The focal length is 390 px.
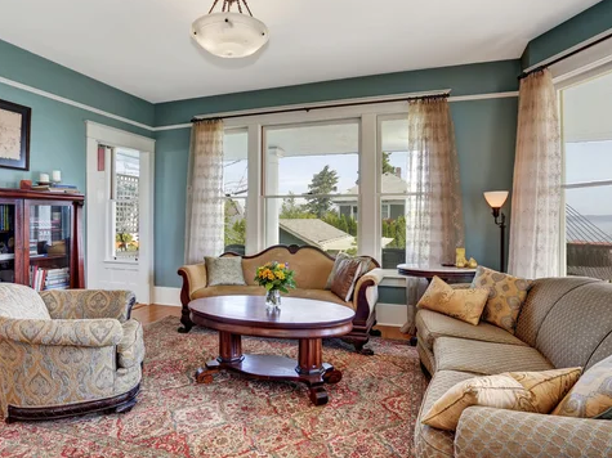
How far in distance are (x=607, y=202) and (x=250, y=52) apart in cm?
304

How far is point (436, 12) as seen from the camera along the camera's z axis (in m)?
3.15

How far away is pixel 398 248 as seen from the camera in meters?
4.68

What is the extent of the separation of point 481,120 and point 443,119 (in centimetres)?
41

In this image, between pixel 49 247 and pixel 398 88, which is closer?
pixel 49 247

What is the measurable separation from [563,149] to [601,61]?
2.55 ft

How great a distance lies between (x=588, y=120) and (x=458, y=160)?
47.1 inches

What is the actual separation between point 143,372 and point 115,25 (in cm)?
291

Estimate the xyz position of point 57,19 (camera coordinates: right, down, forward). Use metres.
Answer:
(-2.07, -1.75, 3.09)

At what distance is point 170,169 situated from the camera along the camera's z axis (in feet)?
17.9

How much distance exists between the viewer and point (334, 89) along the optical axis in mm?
4732

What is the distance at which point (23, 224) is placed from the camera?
10.7 feet

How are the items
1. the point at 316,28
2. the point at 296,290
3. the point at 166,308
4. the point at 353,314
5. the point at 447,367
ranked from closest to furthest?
1. the point at 447,367
2. the point at 353,314
3. the point at 316,28
4. the point at 296,290
5. the point at 166,308

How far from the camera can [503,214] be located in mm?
4105

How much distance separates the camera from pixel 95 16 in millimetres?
3042

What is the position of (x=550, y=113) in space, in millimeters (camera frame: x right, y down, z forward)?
(2184, -1036, 3588)

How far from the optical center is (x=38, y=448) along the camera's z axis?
1.98 m

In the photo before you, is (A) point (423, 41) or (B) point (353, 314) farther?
(A) point (423, 41)

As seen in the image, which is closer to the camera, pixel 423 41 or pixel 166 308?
pixel 423 41

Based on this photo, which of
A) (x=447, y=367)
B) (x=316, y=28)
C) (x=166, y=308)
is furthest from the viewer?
(x=166, y=308)

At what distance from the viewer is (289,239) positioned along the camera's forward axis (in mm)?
5103

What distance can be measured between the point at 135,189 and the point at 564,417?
605 cm

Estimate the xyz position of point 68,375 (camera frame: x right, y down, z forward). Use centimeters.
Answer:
(-135, 83, 217)
